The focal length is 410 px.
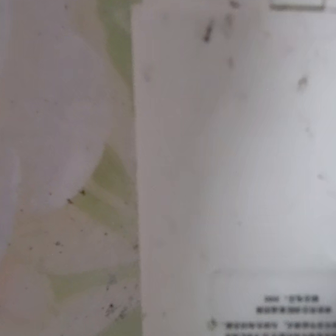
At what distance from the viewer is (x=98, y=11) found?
4.27 inches

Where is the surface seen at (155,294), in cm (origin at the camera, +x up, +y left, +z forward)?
(-2.2, 0.2, 7.8)

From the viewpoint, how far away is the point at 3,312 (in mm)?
137

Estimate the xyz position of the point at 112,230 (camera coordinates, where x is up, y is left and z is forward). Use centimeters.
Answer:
(-1.6, 1.3, 11.5)

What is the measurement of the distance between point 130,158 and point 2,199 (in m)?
0.043

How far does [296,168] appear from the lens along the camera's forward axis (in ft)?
0.221

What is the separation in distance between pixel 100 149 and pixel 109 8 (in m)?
0.032

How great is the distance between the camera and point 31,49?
4.70 inches

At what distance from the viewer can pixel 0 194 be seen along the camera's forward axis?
0.131 m

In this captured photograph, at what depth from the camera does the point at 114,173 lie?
112 millimetres

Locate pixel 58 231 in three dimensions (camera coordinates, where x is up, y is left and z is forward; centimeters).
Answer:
(-1.7, 2.8, 12.3)

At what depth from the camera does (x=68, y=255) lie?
0.403 ft

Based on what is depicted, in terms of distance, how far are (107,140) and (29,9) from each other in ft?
0.117

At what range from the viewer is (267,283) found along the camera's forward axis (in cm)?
7.1

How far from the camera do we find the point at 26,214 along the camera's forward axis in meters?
0.128

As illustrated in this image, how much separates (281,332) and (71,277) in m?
0.069
